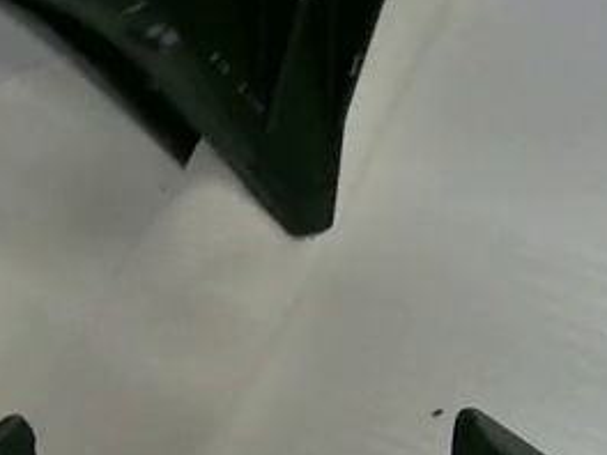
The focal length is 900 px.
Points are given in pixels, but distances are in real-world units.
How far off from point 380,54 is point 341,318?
0.259ft

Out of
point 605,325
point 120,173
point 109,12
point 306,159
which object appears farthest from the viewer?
point 120,173

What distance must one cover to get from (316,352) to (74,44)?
0.309ft

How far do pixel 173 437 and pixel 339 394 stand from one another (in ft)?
0.140

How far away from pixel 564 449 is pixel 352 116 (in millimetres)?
104

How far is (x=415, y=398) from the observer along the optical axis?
0.222 meters

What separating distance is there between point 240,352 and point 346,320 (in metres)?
0.028

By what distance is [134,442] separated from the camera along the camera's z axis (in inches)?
8.63

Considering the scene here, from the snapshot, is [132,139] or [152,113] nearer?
[152,113]

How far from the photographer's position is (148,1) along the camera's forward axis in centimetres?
15.4

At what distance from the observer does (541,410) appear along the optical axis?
0.219 metres

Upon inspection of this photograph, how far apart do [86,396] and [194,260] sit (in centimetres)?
4.5

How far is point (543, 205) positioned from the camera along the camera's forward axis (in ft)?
0.793

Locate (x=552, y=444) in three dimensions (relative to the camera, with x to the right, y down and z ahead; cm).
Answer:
(6.0, 5.2, 21.6)

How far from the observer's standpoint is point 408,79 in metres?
0.259

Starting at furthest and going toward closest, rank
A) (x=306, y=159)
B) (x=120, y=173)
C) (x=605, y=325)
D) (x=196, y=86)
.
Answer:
(x=120, y=173), (x=605, y=325), (x=306, y=159), (x=196, y=86)

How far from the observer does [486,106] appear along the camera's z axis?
0.255 meters

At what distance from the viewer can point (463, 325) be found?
22.9 centimetres

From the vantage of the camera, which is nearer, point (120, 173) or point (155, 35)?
point (155, 35)

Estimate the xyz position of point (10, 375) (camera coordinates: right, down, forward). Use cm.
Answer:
(-7.6, 3.8, 22.7)

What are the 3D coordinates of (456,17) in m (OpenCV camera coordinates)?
(0.043, -0.059, 0.268)

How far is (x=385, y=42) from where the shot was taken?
10.36 inches

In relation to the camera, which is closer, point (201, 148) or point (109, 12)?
point (109, 12)
